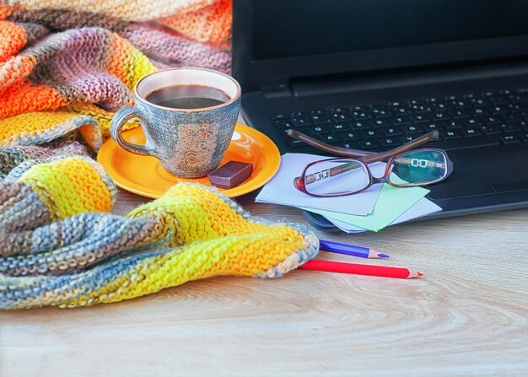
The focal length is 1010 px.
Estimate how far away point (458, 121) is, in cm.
91.3
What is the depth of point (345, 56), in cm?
96.6
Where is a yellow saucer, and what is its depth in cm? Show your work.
Location: (163, 180)
Edges: (105, 169), (279, 158)
Span in pixels = √((279 - 105)² + (169 - 158)²) = 174 px
True span ≈ 14.7 cm
Distance from the camera = focal length · true span / span in pixels = 1010 · 14.7 / 174 = 85.3 cm
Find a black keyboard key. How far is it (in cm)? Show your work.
Location: (466, 142)
Edges: (432, 145), (498, 140)
Span in pixels = √((498 - 432)² + (145 - 140)²) = 66 px
True span ≈ 5.8 cm
Distance from the camera = focal length · true span / span in pixels = 1010 · 5.8 / 66 = 88.8 cm
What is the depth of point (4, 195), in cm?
69.9
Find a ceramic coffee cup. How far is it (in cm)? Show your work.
Location: (181, 126)
Edges: (110, 132), (237, 114)
Span in pixels = √((237 - 110)² + (132 - 114)²) = 128 px
True span ≈ 10.3 cm
Distance from the camera = focal length · true span / span in pixels = 1010 · 10.3 / 128 = 81.3 cm
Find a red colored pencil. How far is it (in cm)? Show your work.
Location: (359, 269)
Edges: (299, 266), (422, 274)
Span in pixels = √((422 - 299)² + (274 - 266)²) = 123 px
True span ≈ 9.0 cm
Distance from the camera = focal length · true span / span in pixels = 1010 · 9.0 / 123 = 73.9 cm
